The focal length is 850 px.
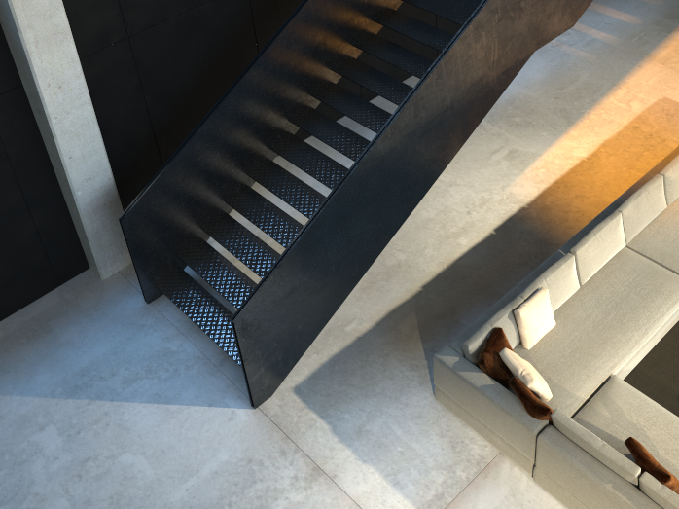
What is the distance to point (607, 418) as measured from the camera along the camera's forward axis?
6.74m

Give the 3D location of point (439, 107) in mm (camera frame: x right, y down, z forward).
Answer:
(867, -1271, 7309)

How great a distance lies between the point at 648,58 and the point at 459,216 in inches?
156

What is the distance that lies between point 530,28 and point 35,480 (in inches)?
226

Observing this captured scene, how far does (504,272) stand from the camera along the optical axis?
8.45m

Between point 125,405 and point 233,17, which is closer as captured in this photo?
point 125,405

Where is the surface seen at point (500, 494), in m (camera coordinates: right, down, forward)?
(1.23, 1.81, 6.84)

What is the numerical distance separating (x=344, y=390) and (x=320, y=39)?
3386 mm

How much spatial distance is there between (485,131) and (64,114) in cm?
492

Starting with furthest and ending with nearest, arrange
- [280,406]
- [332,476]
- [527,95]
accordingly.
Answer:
[527,95]
[280,406]
[332,476]

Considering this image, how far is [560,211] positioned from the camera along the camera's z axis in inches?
354

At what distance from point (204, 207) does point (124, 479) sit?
8.41 feet

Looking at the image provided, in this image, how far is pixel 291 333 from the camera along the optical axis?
7.43 meters

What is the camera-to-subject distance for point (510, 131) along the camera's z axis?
1004 centimetres

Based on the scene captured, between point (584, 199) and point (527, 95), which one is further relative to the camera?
point (527, 95)

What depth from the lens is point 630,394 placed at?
6880 millimetres

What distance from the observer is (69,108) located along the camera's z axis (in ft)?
24.5

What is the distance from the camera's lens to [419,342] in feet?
26.1

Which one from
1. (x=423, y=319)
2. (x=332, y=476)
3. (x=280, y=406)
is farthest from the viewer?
(x=423, y=319)

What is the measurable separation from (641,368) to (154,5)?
5.50 metres

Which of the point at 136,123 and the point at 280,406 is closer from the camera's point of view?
the point at 280,406

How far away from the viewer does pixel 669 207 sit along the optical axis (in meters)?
8.32

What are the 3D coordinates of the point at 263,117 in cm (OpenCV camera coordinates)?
(-76, -135, 837)
